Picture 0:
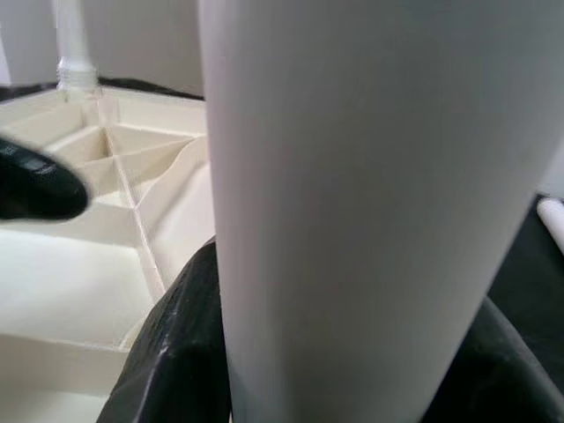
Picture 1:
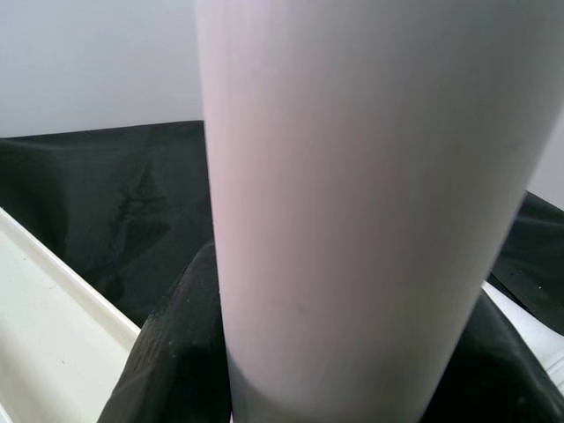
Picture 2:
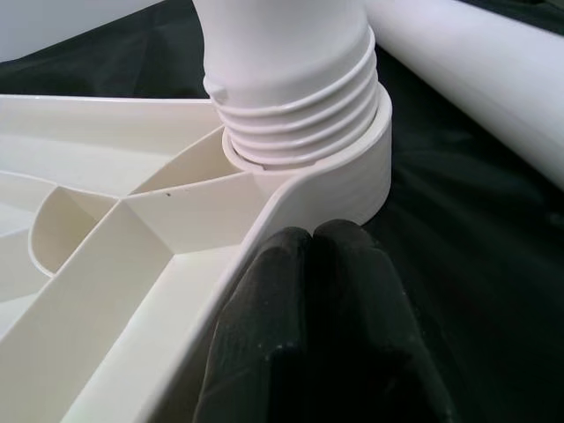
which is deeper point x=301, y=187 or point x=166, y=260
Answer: point x=166, y=260
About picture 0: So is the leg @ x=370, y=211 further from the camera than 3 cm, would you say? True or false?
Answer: true
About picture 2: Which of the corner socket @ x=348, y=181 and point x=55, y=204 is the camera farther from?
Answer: point x=55, y=204
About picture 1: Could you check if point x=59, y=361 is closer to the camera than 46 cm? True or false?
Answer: true
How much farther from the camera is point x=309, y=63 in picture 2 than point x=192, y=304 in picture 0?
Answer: 2.8 cm
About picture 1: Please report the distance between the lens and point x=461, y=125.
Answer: about 4.7 cm
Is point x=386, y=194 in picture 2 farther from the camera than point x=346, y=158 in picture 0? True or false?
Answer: true
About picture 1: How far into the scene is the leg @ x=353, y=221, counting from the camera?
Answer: about 5.4 cm
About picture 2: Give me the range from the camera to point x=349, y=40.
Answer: about 9.1 cm
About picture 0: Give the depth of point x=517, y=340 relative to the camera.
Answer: about 6.1 cm
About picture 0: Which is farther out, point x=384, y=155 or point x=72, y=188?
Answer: point x=72, y=188
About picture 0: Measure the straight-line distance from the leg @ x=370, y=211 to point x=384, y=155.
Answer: about 0.9 cm
